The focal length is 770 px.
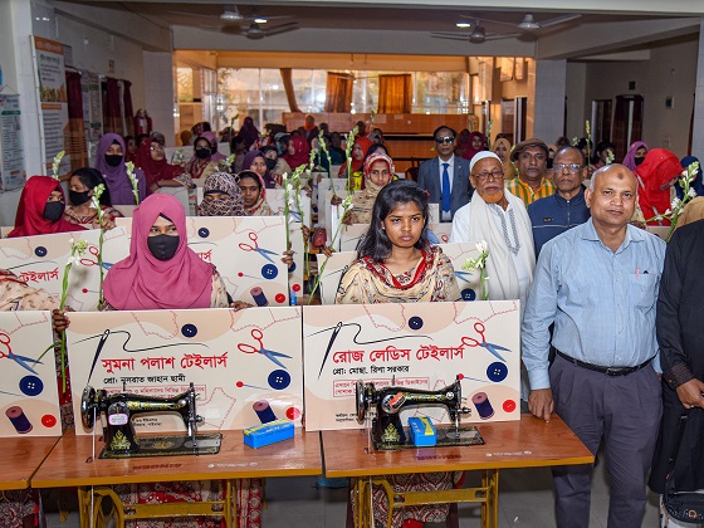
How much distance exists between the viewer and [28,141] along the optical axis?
8045mm

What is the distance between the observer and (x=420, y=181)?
24.2 feet

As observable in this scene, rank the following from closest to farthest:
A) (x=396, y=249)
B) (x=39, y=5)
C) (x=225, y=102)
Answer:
(x=396, y=249), (x=39, y=5), (x=225, y=102)

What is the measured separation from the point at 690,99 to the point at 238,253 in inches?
411

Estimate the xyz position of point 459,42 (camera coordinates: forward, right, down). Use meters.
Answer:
(14.94, 2.11, -4.34)

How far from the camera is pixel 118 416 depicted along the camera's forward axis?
2.63 metres

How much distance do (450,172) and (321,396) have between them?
4810 mm

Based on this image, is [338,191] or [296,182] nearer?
[296,182]

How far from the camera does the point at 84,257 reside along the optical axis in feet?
15.0

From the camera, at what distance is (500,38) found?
595 inches

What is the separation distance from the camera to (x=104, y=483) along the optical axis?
2467mm

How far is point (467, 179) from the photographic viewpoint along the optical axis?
23.8ft

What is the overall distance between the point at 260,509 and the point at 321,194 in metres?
4.50

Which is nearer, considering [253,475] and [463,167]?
[253,475]

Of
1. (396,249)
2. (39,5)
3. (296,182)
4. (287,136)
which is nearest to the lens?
(396,249)

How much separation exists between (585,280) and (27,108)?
6854mm

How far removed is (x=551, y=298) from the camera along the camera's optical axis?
296cm

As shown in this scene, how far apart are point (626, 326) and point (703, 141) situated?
6.82m

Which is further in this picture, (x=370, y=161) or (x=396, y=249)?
(x=370, y=161)

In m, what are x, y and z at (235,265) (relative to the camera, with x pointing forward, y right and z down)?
(4.63, -0.69, 0.01)

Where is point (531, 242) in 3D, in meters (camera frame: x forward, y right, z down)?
(4.20, 0.99, -0.12)

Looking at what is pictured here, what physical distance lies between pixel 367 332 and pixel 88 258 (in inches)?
96.1

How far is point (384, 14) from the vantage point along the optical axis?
12076mm
